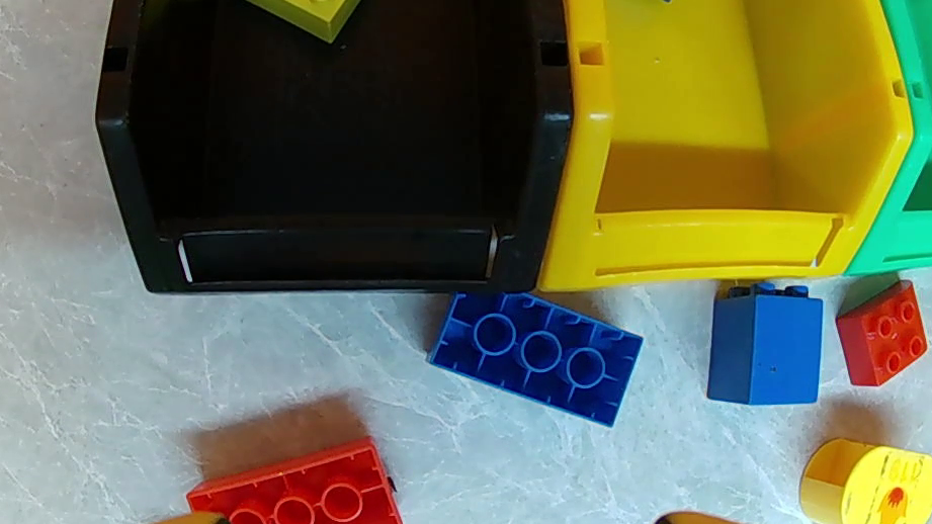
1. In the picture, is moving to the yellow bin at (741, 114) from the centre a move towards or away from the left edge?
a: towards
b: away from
b
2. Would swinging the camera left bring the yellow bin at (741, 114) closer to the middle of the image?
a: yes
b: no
b
